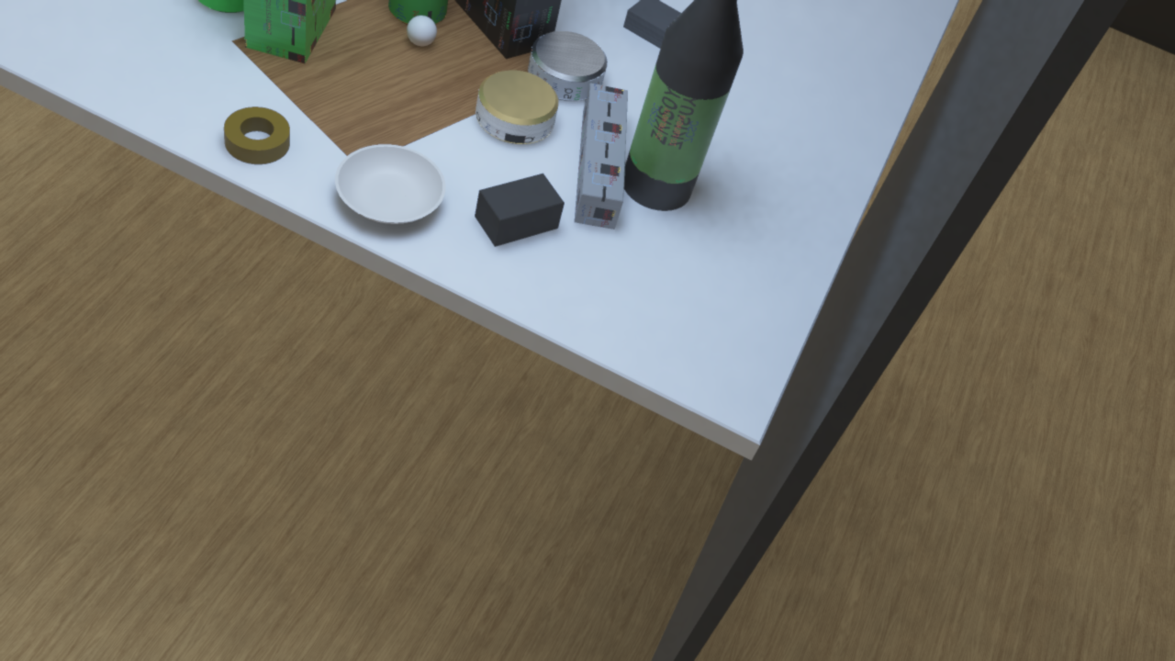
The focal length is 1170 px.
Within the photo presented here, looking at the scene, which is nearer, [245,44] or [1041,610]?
[245,44]

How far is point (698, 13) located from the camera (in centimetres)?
105.7

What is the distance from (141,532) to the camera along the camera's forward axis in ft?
6.084

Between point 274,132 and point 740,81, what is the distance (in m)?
0.546

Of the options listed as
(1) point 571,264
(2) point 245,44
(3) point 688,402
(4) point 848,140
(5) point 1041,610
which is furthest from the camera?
(5) point 1041,610

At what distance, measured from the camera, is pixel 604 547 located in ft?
6.563

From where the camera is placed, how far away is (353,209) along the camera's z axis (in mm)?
1101

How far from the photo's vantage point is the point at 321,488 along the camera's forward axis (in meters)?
1.964

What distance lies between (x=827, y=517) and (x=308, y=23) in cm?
133.8

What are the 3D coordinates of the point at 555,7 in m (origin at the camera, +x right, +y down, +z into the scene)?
(-0.035, -0.358, 1.302)

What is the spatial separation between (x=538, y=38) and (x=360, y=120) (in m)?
0.240

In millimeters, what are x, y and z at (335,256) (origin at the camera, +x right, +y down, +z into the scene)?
(-490, -144, 2284)

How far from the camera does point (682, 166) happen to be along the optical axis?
3.832ft

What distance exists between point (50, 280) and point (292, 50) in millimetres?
1120

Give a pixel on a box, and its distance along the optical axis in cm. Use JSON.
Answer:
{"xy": [519, 209], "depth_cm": 112.2}

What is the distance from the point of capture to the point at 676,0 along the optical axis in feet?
4.774

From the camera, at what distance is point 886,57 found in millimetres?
1468

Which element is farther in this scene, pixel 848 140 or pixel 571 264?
pixel 848 140
